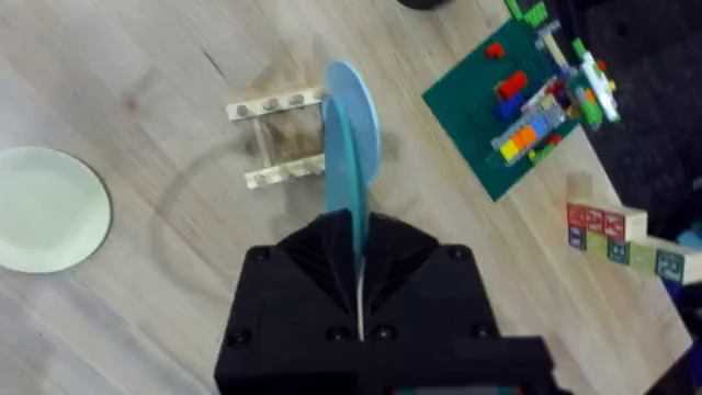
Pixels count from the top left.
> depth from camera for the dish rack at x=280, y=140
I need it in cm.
41.4 cm
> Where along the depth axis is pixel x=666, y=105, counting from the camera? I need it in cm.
171.7 cm
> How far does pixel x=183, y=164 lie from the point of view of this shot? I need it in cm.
39.3 cm
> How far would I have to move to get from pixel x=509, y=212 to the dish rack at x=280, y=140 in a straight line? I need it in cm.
29.6 cm
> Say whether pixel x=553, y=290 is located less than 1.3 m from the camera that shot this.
yep
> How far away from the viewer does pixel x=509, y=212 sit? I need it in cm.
50.5 cm
